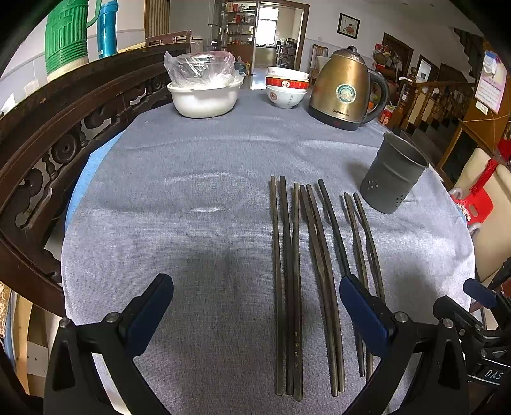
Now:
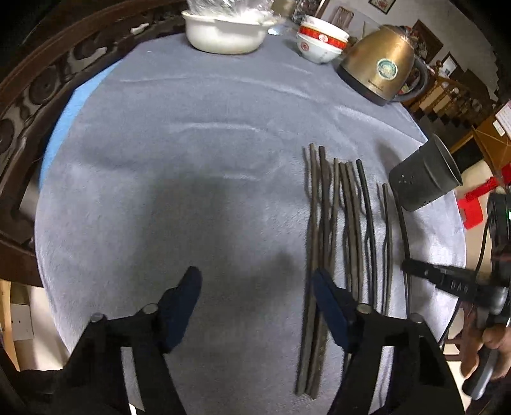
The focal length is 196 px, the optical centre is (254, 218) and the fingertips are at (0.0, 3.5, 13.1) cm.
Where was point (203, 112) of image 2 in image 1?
[188, 168]
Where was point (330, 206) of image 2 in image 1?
[290, 221]
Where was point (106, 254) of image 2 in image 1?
[115, 270]
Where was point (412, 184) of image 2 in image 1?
[378, 187]
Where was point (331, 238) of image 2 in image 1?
[294, 246]
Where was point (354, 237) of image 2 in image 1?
[318, 243]
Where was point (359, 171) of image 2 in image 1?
[321, 189]
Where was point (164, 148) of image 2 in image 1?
[159, 196]
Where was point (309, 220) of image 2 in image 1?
[272, 235]
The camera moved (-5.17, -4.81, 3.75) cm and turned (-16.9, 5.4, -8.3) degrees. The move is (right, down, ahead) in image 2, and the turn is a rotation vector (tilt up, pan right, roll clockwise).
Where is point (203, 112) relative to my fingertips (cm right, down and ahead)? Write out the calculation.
Match in image 1: (188, 168)
Lens distortion: large, but it mostly cancels out here
Corrected for the turn = (188, 168) rotated by (16.9, -5.4, 8.3) degrees = (169, 83)
Disparity in x = 169 − 203 = -34 px
Pixels from centre = 169 − 254 = -85 px
Depth = (focal length × move right − pixels from centre × move ahead) ÷ disparity = (196 × (-5.17) − (-85) × 3.75) ÷ (-34) = (-1013.32 − (-318.75)) ÷ (-34) = -694.57 ÷ (-34) = 20.4 cm
Right of the camera ≈ -6.0 cm
Down from the camera ≈ -12.7 cm
Offset = (right, down, depth) − fingertips = (-6.0, -12.7, 20.4) − (0.0, 3.5, 13.1) = (-6.0, -16.2, 7.3) cm
Between the fingers? no
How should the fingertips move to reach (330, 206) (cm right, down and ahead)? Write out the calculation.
Match in image 1: (290, 221)
Lens distortion: small
Corrected for the turn = (290, 221) rotated by (16.9, -5.4, 8.3) degrees = (276, 166)
Disparity in x = 276 − 330 = -54 px
Pixels from centre = 276 − 254 = 22 px
Depth = (focal length × move right − pixels from centre × move ahead) ÷ disparity = (196 × (-5.17) − 22 × 3.75) ÷ (-54) = (-1013.32 − 82.5) ÷ (-54) = -1095.82 ÷ (-54) = 20.3 cm
Right of the camera ≈ 8.2 cm
Down from the camera ≈ -1.3 cm
Offset = (right, down, depth) − fingertips = (8.2, -1.3, 20.3) − (0.0, 3.5, 13.1) = (8.2, -4.8, 7.2) cm
Between the fingers? no
